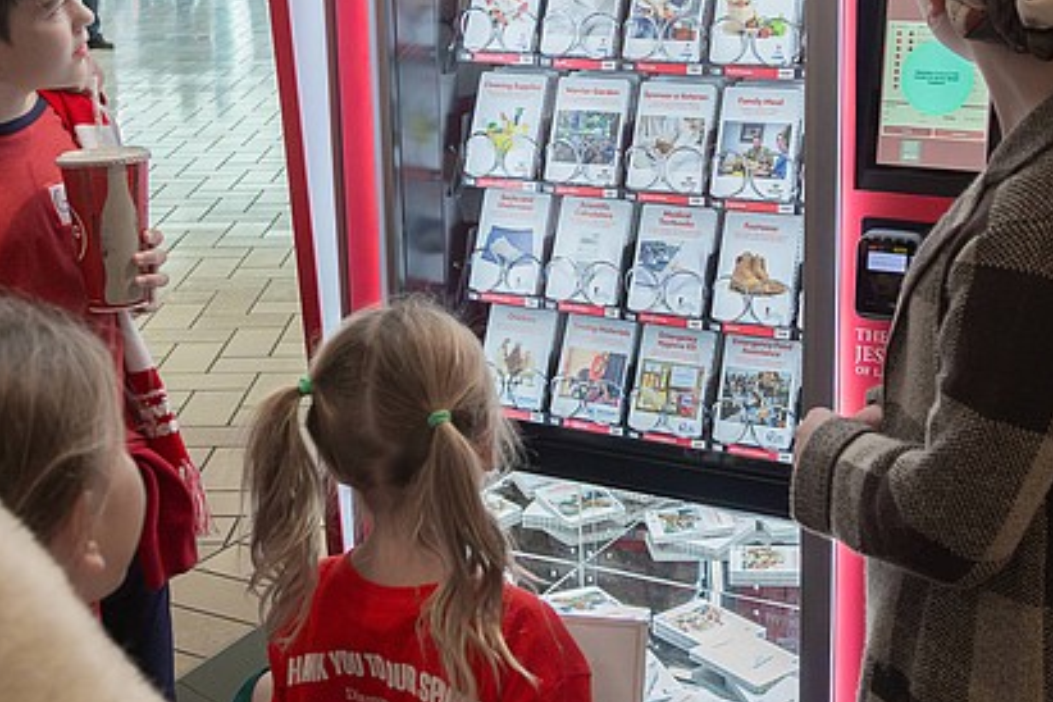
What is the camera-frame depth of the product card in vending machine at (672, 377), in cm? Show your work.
Edges: (680, 326), (663, 441)
Real span parallel to the image plane ~ 19.4 cm
Span in the image = sqrt((680 - 663)**2 + (441 - 326)**2) = 116 px
Focal length ~ 1690 px
Depth = focal length * real span / span in the image = 1690 * 19.4 / 116 = 282.6 cm
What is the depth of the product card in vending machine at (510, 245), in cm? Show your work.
Edges: (519, 184), (502, 302)
Real span parallel to the image plane ~ 20.8 cm
Span in the image = sqrt((519 - 502)**2 + (302 - 184)**2) = 119 px
Depth = focal length * real span / span in the image = 1690 * 20.8 / 119 = 295.4 cm
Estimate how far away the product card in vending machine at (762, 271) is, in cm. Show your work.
Edges: (756, 212), (756, 329)
Real span parallel to the image plane ~ 19.1 cm
Span in the image = 329 - 212 = 117 px
Depth = focal length * real span / span in the image = 1690 * 19.1 / 117 = 275.9 cm
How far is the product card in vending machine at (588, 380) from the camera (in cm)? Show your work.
Edges: (601, 316), (583, 431)
Real span parallel to the image plane ~ 20.0 cm
Span in the image = sqrt((601 - 583)**2 + (431 - 316)**2) = 116 px
Depth = focal length * real span / span in the image = 1690 * 20.0 / 116 = 291.4 cm
